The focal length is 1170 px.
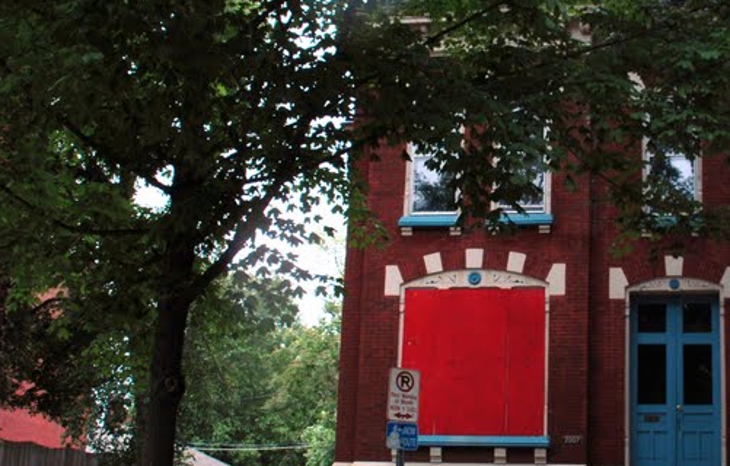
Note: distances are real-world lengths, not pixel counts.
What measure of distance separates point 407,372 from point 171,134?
116 inches

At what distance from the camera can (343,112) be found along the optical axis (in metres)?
10.5

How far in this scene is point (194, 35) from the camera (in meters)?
9.39

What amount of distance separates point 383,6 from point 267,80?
1.48m

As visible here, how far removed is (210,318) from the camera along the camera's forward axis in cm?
1276

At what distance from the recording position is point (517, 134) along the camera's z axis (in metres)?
9.44

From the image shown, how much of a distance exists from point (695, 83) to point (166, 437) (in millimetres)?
5689

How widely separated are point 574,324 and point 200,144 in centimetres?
958

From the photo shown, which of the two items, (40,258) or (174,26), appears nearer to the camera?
(174,26)

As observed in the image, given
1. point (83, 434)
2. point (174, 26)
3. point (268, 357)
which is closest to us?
point (174, 26)

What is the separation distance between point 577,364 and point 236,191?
356 inches

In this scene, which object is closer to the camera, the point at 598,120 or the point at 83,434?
the point at 598,120

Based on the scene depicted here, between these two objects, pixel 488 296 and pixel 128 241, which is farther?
pixel 488 296

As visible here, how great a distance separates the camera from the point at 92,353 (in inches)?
651

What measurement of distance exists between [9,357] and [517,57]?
597 inches

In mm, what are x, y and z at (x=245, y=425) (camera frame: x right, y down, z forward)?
(-5376, 8784, 53861)

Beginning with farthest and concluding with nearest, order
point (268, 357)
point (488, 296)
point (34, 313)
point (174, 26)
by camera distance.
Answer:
point (268, 357), point (34, 313), point (488, 296), point (174, 26)

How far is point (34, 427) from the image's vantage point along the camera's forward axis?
38.5m

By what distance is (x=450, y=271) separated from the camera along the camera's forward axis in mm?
18747

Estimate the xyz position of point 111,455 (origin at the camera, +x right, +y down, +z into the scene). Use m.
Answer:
(-5.02, 4.43, 23.87)

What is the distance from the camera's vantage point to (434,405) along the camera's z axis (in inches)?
721

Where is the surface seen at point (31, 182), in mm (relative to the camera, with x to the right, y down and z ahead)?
(-3115, -471, 11332)

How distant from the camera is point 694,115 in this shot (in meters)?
10.3
